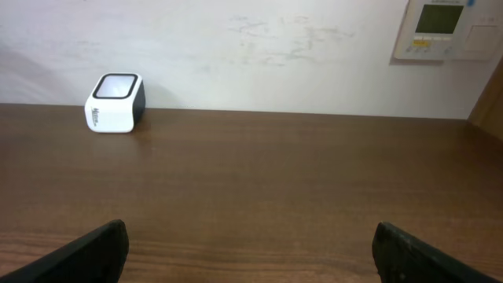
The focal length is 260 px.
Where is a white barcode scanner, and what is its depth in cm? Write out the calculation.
Pixel: (114, 107)
Edge pixels: (86, 102), (145, 102)
Size in the image = 145 − 86 = 59 px
Actual size ≈ 11.6 cm
Depth = focal length × actual size ÷ size in the image = 260 × 11.6 ÷ 59 = 51.1 cm
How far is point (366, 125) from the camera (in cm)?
58.5
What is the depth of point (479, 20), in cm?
54.5
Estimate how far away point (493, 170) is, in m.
0.44
